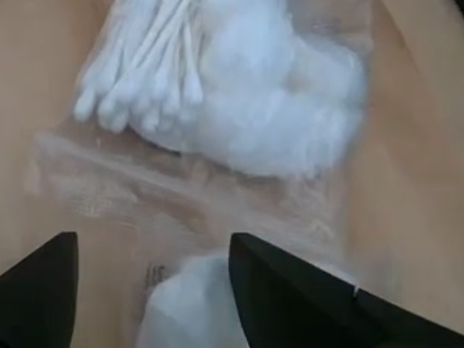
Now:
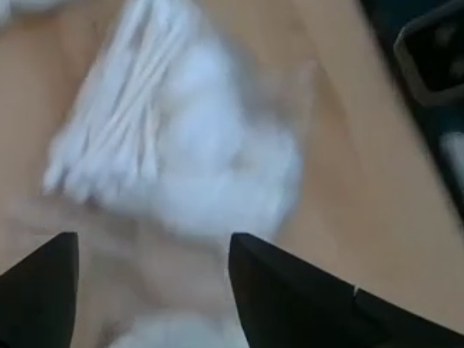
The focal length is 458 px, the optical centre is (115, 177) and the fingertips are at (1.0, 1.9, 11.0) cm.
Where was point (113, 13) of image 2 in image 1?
out of view
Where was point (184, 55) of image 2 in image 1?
out of view
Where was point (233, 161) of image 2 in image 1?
[287, 80]
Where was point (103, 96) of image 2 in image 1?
[136, 13]
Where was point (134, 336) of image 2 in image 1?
[183, 279]
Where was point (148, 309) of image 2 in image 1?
[197, 249]
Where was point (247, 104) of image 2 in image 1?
[297, 19]
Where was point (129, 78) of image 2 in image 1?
out of view
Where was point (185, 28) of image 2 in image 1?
out of view
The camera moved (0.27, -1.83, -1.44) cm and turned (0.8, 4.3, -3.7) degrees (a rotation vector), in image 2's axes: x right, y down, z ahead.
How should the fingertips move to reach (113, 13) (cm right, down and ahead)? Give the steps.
Same point in image 1: out of view, so can't triangulate
Depth ≈ 17.6 cm
Right of the camera = (x - centre x) × depth / focal length = (113 - 115) × 17.6 / 458 = -0.1 cm
Down from the camera = (y - centre y) × depth / focal length = (13 - 177) × 17.6 / 458 = -6.3 cm
From the fingertips = (right, down, depth) - fingertips = (-0.1, -6.3, 17.6) - (1.0, 1.9, 11.0) = (-1.1, -8.2, 6.6) cm
Is that point where the fingertips would close? no
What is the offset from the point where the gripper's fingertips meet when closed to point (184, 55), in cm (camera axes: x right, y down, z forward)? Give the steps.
Same point in image 1: out of view, so can't triangulate
Depth ≈ 15.0 cm
Right of the camera = (x - centre x) × depth / focal length = (184 - 115) × 15.0 / 458 = 2.3 cm
Down from the camera = (y - centre y) × depth / focal length = (55 - 177) × 15.0 / 458 = -4.0 cm
From the fingertips = (right, down, depth) - fingertips = (2.3, -4.0, 15.0) - (1.0, 1.9, 11.0) = (1.3, -5.9, 4.0) cm
Is that point where the fingertips would close? no
